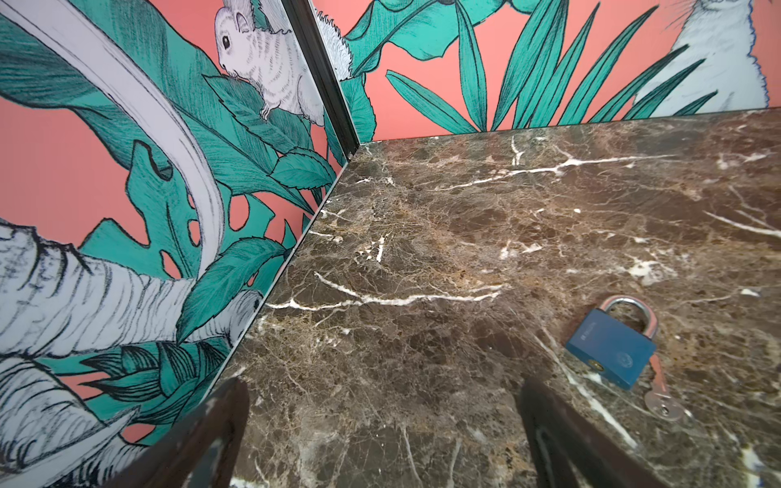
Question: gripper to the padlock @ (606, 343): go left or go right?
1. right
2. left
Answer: 1

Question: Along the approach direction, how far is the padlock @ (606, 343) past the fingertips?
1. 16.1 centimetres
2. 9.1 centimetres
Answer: 2

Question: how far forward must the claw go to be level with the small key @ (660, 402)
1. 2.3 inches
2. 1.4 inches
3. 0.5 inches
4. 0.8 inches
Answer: 1

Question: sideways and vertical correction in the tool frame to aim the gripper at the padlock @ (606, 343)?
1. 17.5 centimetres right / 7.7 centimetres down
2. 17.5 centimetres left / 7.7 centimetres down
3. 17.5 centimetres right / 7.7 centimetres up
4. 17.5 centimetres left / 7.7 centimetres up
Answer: 1

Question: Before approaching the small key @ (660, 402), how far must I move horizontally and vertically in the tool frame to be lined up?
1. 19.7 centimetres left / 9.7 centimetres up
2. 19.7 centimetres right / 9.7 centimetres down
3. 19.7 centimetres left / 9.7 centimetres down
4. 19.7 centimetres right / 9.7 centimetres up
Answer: 2

